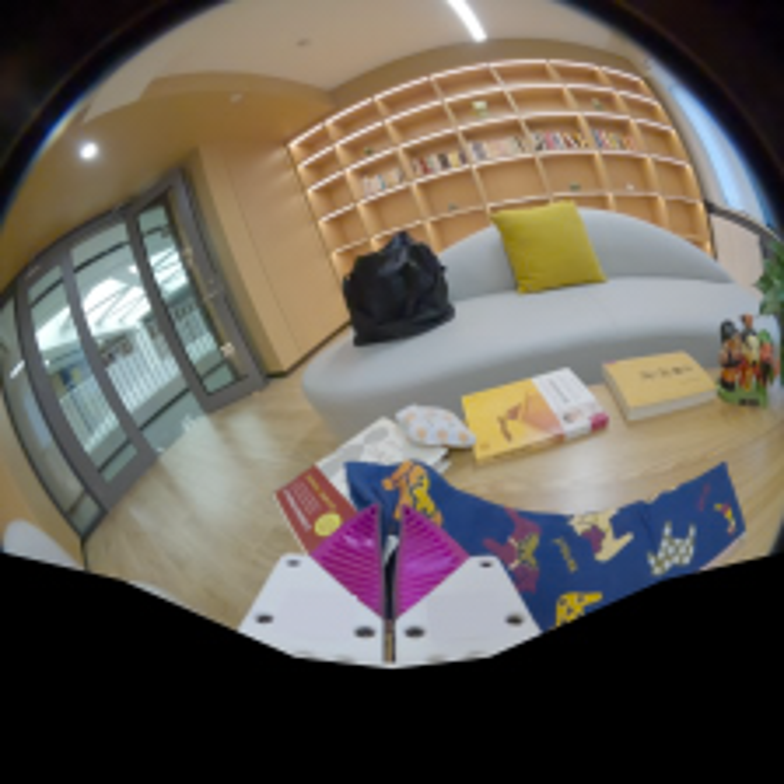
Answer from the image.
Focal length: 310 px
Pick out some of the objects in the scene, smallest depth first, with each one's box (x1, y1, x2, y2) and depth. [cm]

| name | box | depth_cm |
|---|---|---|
| red booklet | [276, 466, 357, 553] | 38.0 |
| yellow book | [462, 368, 609, 462] | 40.6 |
| white paper | [315, 416, 448, 500] | 44.2 |
| black bag | [343, 231, 455, 346] | 95.1 |
| yellow pillow | [490, 203, 606, 294] | 101.3 |
| gray sofa | [301, 210, 760, 438] | 122.4 |

